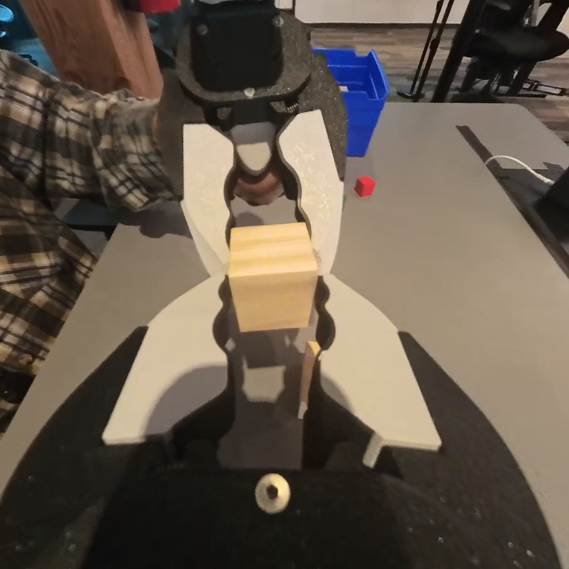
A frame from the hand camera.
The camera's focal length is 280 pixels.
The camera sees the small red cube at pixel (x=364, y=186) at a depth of 0.43 m.
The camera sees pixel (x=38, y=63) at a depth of 2.64 m.
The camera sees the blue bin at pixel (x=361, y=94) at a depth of 0.44 m.
